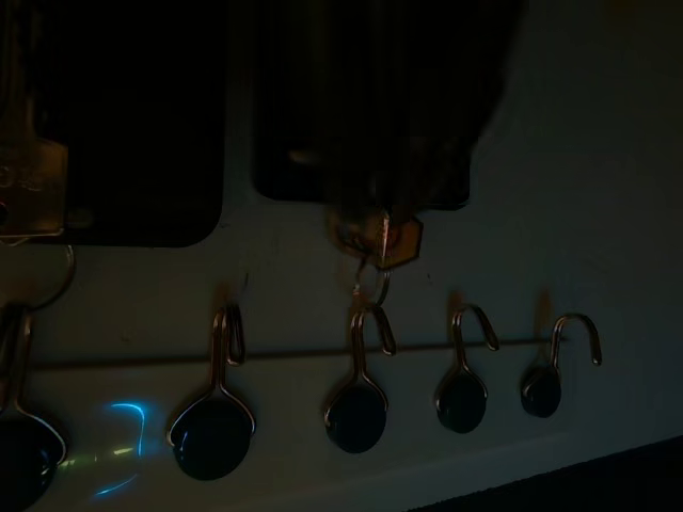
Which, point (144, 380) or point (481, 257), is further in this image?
point (481, 257)

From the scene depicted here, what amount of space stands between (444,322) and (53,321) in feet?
0.433

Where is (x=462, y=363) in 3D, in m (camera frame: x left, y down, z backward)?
(-0.049, 0.045, -0.175)

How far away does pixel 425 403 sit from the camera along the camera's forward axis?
16.9 cm

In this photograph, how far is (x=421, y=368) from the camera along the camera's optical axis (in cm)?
16.8

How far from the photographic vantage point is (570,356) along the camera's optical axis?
0.681 ft

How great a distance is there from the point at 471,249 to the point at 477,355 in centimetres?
4.5

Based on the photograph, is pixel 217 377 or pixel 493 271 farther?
pixel 493 271

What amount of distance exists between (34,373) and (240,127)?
0.296 ft

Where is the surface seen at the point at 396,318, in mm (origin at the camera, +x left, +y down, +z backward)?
(-21, 25, -162)

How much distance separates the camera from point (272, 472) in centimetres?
14.3

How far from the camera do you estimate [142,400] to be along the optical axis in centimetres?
12.6

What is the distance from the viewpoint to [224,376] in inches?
5.30

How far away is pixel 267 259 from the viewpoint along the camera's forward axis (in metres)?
0.141

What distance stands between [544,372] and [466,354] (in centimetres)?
4.5

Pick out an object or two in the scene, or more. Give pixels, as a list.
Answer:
- key tops (380,240)

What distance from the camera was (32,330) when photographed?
0.114 m
